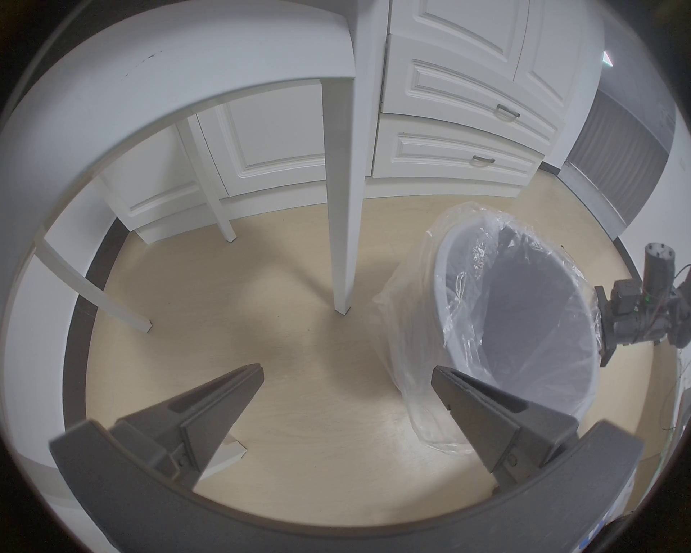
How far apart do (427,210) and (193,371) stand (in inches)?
29.67

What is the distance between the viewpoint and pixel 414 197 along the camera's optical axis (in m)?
0.588

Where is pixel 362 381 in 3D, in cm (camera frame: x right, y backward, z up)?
(3.0, -29.7, -18.1)

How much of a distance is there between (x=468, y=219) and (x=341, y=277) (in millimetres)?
166

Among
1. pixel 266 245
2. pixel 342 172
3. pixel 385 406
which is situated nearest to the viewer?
pixel 342 172

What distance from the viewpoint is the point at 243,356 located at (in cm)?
31.2

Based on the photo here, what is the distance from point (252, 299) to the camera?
1.237 ft

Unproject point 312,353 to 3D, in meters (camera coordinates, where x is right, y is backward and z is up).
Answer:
(-0.059, -0.322, -0.139)

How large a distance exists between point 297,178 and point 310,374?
0.462 metres

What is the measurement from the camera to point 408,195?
0.589 m

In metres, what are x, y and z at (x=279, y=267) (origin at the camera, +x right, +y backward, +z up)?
(-0.153, -0.423, 0.023)

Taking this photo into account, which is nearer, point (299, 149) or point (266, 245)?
point (299, 149)

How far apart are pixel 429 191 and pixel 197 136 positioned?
694 mm

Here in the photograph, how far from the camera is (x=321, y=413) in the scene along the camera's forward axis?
26.6cm

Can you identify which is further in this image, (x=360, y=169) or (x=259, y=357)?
(x=259, y=357)

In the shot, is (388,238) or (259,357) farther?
(388,238)

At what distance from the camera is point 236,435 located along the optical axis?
233 mm

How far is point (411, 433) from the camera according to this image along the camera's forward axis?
246mm

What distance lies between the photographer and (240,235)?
479 millimetres

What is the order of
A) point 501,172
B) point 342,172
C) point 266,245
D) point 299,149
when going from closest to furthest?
point 342,172
point 299,149
point 266,245
point 501,172

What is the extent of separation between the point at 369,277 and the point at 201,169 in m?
0.432

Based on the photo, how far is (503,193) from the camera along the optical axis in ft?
2.079

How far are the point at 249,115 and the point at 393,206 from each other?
45.9 centimetres
